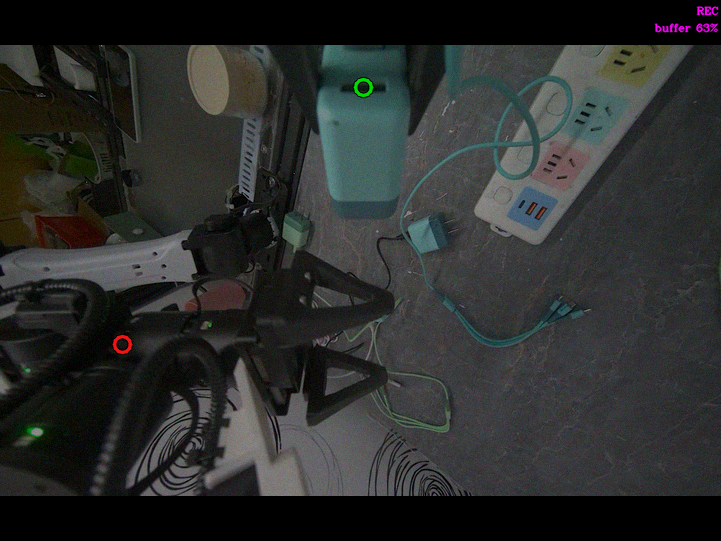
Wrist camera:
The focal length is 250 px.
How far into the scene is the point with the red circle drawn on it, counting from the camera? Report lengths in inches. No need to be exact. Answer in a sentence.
Judging by eye, the point with the red circle drawn on it is 7 in from the camera.

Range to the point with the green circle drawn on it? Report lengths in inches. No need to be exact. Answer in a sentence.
The image puts the point with the green circle drawn on it at a depth of 3 in.

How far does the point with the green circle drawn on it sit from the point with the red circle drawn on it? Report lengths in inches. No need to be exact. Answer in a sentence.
The Euclidean distance from the point with the red circle drawn on it to the point with the green circle drawn on it measures 9 in.

